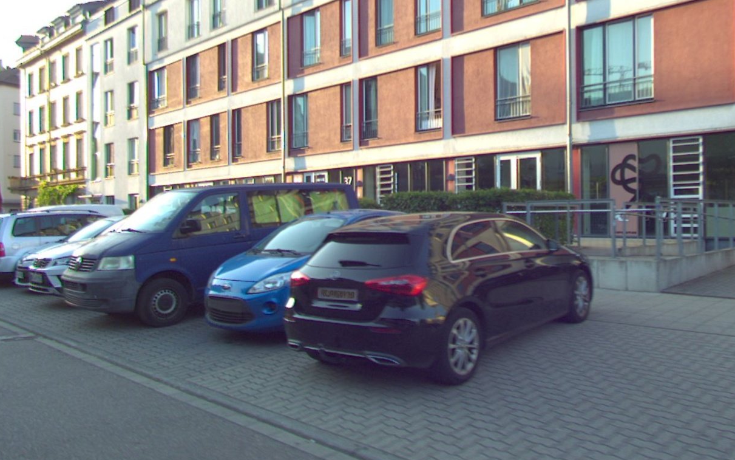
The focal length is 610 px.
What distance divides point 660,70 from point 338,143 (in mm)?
13451

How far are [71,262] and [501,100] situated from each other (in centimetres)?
1441

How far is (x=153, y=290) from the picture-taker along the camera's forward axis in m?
8.50

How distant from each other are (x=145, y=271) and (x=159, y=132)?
31359mm

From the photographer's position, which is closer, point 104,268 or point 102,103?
point 104,268

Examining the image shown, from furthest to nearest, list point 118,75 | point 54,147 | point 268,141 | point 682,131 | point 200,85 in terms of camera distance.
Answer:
point 54,147
point 118,75
point 200,85
point 268,141
point 682,131

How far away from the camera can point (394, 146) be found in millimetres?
23080

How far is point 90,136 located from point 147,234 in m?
41.5

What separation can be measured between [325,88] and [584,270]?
20383 millimetres

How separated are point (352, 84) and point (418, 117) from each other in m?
3.89

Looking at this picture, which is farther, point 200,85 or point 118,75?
point 118,75

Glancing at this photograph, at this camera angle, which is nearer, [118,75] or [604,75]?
[604,75]

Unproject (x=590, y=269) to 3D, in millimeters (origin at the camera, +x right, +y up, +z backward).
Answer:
(2772, -480, -7320)

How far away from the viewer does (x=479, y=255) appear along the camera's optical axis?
5.56m

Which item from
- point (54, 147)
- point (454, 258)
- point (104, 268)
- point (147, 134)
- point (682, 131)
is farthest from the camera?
point (54, 147)

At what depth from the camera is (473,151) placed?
66.9ft

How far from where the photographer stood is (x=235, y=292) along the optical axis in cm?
708

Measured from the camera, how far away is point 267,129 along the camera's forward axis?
29.5 meters

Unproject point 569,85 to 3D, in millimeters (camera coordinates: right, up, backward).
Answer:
(6000, 4153, -17377)

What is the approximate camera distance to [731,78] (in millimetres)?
14330

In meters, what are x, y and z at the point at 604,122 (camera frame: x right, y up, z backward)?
(6.84, 3.01, -16.83)

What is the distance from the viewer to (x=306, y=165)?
27.1 metres

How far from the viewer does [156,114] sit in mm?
37983
